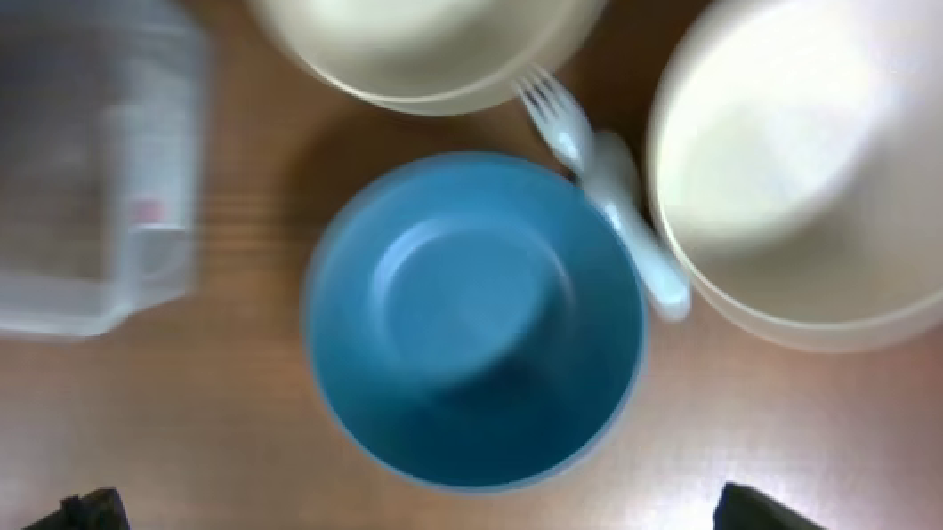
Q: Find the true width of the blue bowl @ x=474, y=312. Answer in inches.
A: 7 in
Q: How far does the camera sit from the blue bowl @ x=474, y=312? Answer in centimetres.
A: 35 cm
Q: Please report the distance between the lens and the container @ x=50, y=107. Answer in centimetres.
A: 37 cm
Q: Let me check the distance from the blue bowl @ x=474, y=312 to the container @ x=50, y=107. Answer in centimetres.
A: 30 cm
